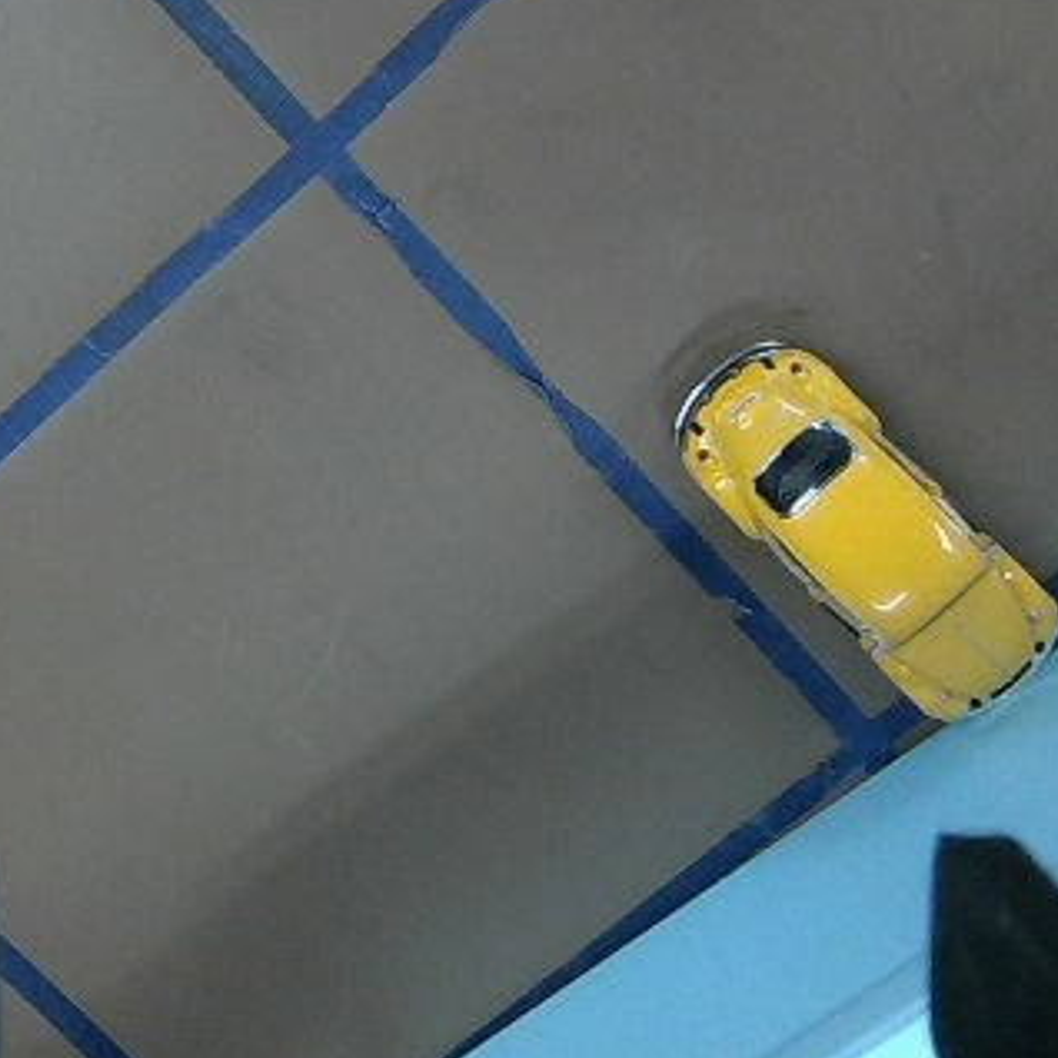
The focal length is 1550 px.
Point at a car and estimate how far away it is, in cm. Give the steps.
Pixel: (783, 447)
Edges: (710, 374), (1016, 680)
Apparent size = √((1016 - 710)² + (680 - 374)²) = 433 px
Real size ≈ 11.6 cm
Depth = focal length × real size / apparent size = 1550 × 11.6 / 433 = 41.5 cm
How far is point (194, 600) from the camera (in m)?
0.45
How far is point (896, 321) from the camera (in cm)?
42.9
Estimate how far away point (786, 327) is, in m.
0.43
